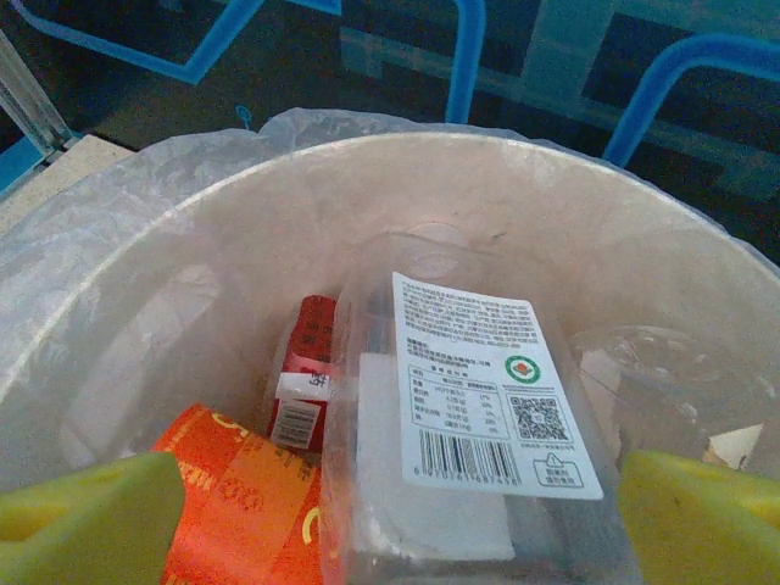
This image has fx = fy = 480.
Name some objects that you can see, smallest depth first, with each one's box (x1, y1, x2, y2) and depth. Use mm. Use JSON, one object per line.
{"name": "clear plastic container", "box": [321, 234, 642, 584], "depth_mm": 131}
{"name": "orange paper packaging", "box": [154, 405, 322, 585], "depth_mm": 147}
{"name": "clear plastic bag", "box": [0, 130, 264, 490], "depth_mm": 163}
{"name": "white trash bin", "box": [0, 111, 780, 490], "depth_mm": 174}
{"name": "blue metal frame", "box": [602, 33, 780, 167], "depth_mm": 249}
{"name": "blue metal frame", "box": [11, 0, 486, 123], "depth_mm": 447}
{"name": "blue metal frame", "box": [0, 136, 44, 202], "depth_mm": 620}

